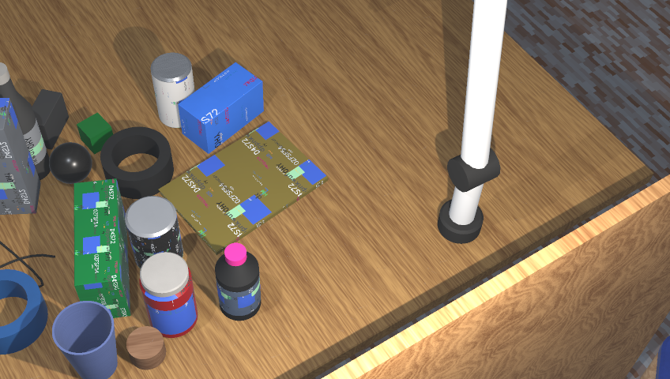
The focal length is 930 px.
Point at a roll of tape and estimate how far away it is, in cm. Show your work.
Position in the image: (134, 145)
Edges: (103, 170), (170, 154)
Apparent size = sqrt((170 - 103)^2 + (170 - 154)^2) = 69 px
Real size ≈ 10.7 cm
Distance from the camera = focal length * real size / apparent size = 930 * 10.7 / 69 = 144.2 cm
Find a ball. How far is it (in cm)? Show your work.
Position in the image: (70, 163)
Edges: (49, 163), (92, 163)
Apparent size = 92 - 49 = 43 px
Real size ≈ 6.5 cm
Distance from the camera = focal length * real size / apparent size = 930 * 6.5 / 43 = 140.6 cm
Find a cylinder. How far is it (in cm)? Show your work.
Position in the image: (146, 347)
Edges: (140, 327), (152, 368)
Apparent size = sqrt((152 - 140)^2 + (368 - 327)^2) = 43 px
Real size ≈ 6.0 cm
Distance from the camera = focal length * real size / apparent size = 930 * 6.0 / 43 = 129.8 cm
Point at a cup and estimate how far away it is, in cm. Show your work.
Position in the image: (86, 335)
Edges: (55, 343), (115, 338)
Apparent size = sqrt((115 - 55)^2 + (343 - 338)^2) = 60 px
Real size ≈ 8.2 cm
Distance from the camera = focal length * real size / apparent size = 930 * 8.2 / 60 = 127.1 cm
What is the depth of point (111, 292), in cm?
130.2
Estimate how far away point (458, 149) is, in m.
1.573
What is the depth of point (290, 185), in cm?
150.5
